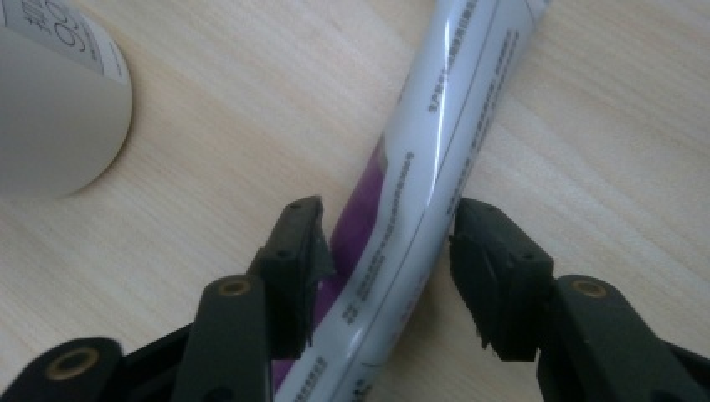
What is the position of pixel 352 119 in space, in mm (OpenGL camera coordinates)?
(0, 29, -127)

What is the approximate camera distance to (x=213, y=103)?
131mm

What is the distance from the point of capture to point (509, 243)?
7.4cm

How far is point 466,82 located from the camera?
0.101 meters

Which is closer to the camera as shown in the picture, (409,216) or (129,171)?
(409,216)

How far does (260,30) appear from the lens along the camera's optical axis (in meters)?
0.129

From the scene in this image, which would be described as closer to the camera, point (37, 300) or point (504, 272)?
point (504, 272)

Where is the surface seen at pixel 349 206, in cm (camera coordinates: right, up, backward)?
(-0.1, -0.1, -9.8)

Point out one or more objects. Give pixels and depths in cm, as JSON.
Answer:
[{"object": "cup", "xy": [51, 109], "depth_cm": 10.1}, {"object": "tube", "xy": [436, 151], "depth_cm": 10.1}]

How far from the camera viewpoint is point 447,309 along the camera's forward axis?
12.5 cm

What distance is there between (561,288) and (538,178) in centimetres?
6.6

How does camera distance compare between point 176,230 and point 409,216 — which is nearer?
point 409,216

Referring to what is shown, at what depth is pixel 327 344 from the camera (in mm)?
93

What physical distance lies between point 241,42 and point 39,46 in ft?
0.187

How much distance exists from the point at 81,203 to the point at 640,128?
0.199 m

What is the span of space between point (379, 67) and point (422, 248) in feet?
0.221

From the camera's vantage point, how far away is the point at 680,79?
4.59 inches

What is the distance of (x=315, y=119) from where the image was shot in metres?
0.128
